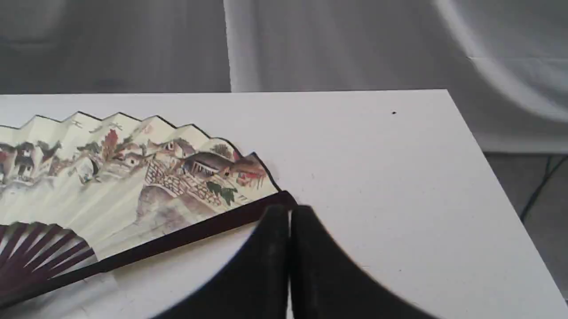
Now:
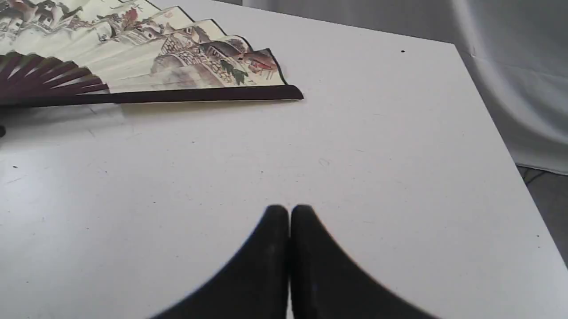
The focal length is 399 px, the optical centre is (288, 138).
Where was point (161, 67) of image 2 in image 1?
[147, 205]
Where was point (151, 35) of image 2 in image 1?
[133, 161]
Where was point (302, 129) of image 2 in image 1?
hidden
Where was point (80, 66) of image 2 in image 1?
[64, 228]
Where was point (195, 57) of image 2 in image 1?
[181, 180]
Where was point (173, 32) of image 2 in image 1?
[155, 150]
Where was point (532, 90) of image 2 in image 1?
[538, 77]
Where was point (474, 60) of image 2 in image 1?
[472, 60]
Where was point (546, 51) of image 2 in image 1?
[544, 36]
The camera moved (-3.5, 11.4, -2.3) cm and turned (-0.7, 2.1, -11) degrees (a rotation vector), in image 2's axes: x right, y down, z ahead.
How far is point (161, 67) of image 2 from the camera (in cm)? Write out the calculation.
In image 1: (147, 205)
Lens distortion: small
Corrected for the turn = (147, 205) rotated by (0.7, -2.1, 11) degrees = (121, 171)
Shift in y = 171 - 67 = 104 px
Pixels from centre = 171 - 138 = 33 px
Depth = (focal length * move down - pixels from centre * move ahead) / shift = (399 * 11.4 - 33 * (-2.3)) / 104 = (4548.6 - (-75.9)) / 104 = 4624.5 / 104 = 44.5 cm
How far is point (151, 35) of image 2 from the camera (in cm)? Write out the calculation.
In image 1: (133, 161)
Lens distortion: small
Corrected for the turn = (133, 161) rotated by (0.7, -2.1, 11) degrees = (115, 125)
Shift in y = 125 - 35 = 90 px
Pixels from centre = 125 - 138 = -13 px
Depth = (focal length * move down - pixels from centre * move ahead) / shift = (399 * 11.4 - (-13) * (-2.3)) / 90 = (4548.6 - 29.9) / 90 = 4518.7 / 90 = 50.2 cm
